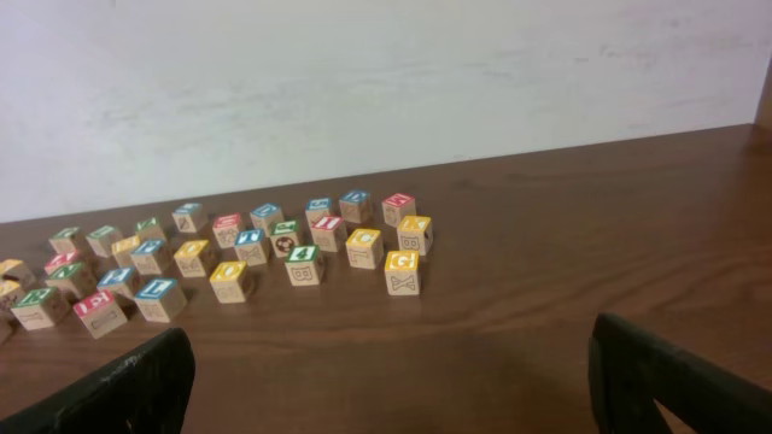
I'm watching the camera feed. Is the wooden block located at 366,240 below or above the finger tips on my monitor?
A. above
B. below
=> A
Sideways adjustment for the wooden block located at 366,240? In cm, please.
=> 1.8cm to the left.
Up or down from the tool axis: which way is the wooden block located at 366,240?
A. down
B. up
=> A
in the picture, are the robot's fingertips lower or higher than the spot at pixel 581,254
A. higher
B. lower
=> B
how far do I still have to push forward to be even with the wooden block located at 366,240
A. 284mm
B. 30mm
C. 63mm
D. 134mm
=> A
